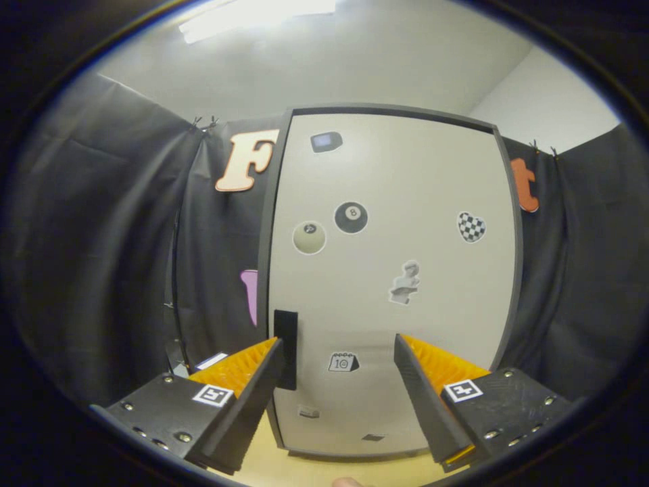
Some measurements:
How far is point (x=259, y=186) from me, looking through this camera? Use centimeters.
76.9 centimeters
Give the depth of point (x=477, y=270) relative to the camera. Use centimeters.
21.3 centimeters
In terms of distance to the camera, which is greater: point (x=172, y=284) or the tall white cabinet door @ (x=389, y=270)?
Point (x=172, y=284)
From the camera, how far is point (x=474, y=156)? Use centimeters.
22.8 centimeters
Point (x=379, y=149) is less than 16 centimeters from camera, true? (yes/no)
No
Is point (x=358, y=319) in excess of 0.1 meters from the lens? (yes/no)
Yes
